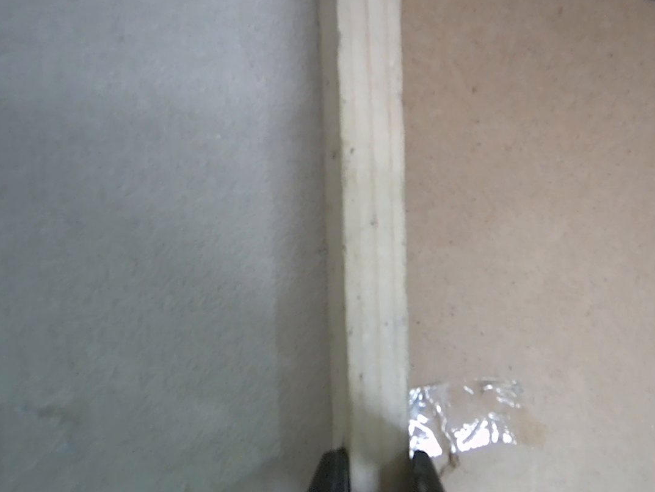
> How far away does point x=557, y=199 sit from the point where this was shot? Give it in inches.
roughly 4.2 inches
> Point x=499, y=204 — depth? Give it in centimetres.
roughly 10.4 centimetres
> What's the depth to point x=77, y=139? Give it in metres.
roughly 0.096 metres
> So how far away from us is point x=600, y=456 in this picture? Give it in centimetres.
roughly 11.5 centimetres
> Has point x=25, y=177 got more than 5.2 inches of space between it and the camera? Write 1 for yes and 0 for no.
0
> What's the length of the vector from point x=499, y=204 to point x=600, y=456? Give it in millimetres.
roughly 80 millimetres
